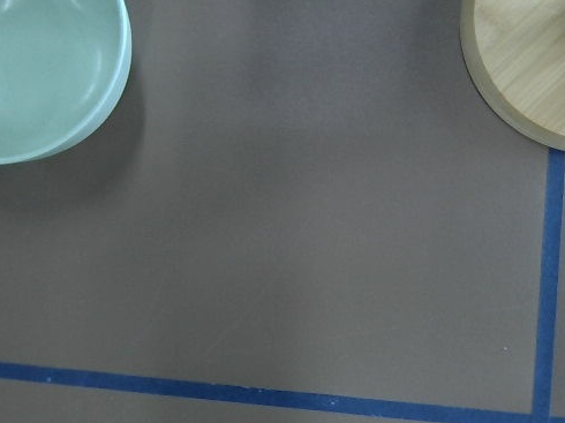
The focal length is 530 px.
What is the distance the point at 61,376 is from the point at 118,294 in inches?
2.32

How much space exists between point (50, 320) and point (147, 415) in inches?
3.19

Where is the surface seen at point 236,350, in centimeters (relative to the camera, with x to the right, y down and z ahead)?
(-2.7, 8.2, 31.6)

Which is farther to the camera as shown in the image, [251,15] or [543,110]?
[251,15]

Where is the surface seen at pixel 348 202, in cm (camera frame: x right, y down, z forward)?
(3.9, -0.5, 31.6)

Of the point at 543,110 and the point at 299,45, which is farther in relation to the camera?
the point at 299,45

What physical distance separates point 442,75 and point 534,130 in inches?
2.43

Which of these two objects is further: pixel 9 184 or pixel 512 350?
pixel 9 184

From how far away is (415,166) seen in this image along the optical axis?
31.4 cm

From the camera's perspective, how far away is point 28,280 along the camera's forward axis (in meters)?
0.33

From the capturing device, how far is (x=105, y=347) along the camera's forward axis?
1.051ft

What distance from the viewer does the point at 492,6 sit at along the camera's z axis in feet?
0.99

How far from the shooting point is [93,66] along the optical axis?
31.9cm

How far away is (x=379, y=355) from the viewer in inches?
12.23

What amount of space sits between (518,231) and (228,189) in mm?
172

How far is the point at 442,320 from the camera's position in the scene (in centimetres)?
30.9

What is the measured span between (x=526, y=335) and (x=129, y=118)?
268 millimetres

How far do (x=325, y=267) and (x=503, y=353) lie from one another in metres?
0.11

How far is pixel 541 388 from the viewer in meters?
0.30

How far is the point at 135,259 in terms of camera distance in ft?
1.06

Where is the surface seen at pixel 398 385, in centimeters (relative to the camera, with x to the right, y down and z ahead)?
(6.7, 10.1, 30.9)
